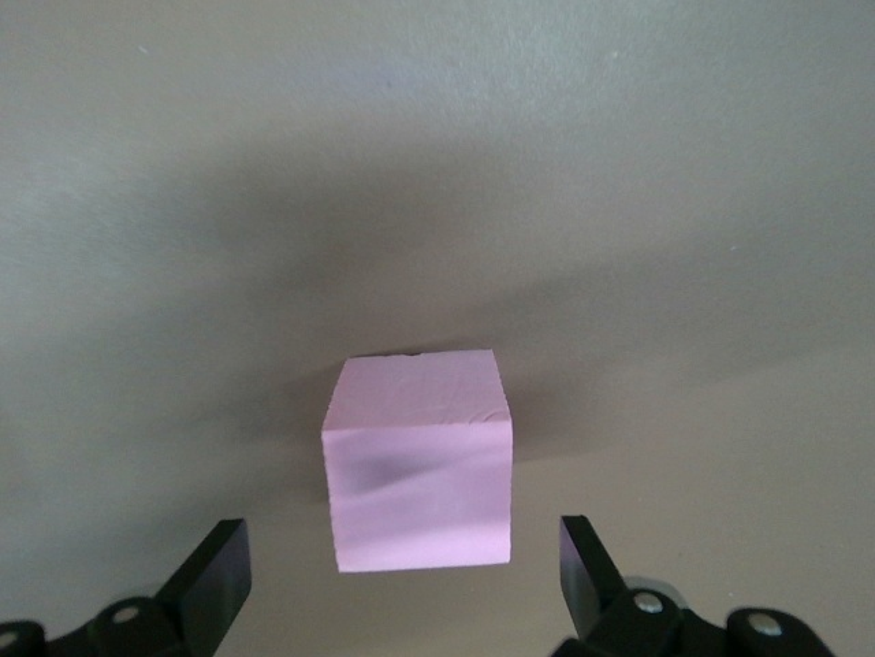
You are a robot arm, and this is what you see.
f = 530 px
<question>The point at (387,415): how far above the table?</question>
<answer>~51 millimetres.</answer>
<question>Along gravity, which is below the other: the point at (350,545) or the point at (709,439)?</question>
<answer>The point at (709,439).</answer>
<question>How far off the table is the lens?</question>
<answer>~202 millimetres.</answer>
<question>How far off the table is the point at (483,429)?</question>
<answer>~60 millimetres.</answer>
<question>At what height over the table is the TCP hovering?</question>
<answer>~72 millimetres.</answer>
